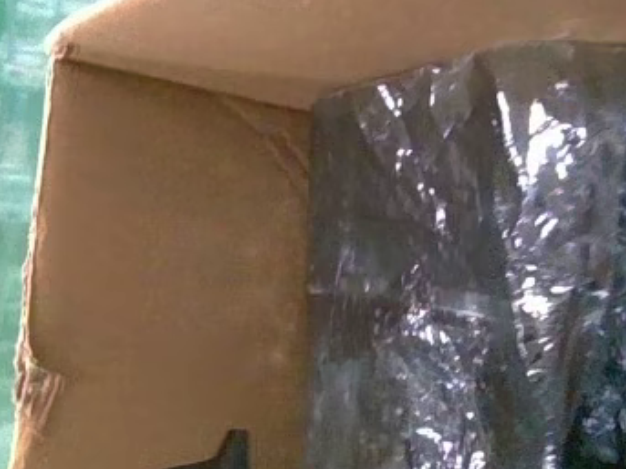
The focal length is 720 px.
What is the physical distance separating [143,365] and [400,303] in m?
0.09

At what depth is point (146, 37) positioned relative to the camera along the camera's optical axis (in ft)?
0.68

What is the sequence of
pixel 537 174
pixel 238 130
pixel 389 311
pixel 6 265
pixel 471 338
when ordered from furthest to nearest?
1. pixel 6 265
2. pixel 238 130
3. pixel 389 311
4. pixel 471 338
5. pixel 537 174

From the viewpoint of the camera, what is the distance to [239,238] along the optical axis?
0.27m

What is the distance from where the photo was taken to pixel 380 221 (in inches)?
9.58

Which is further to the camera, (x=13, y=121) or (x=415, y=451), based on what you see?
(x=13, y=121)

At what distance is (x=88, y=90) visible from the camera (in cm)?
23.6

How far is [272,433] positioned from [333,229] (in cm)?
8.4

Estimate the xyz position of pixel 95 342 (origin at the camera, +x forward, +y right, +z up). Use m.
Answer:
(0.243, -0.071, -0.035)

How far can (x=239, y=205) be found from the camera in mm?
274

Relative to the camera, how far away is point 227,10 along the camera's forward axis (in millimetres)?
176

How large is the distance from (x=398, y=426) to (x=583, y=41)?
134mm

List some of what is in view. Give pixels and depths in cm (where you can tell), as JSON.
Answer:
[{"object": "box wall", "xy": [156, 298], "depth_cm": 25.5}, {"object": "packaging", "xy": [519, 278]}]

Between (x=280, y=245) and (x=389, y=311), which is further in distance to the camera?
(x=280, y=245)

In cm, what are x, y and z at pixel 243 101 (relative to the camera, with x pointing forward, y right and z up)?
(27.2, -2.6, 5.1)

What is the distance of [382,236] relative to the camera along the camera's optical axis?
0.801 feet

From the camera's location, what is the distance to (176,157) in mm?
257

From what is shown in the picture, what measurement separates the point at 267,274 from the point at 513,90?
5.07 inches
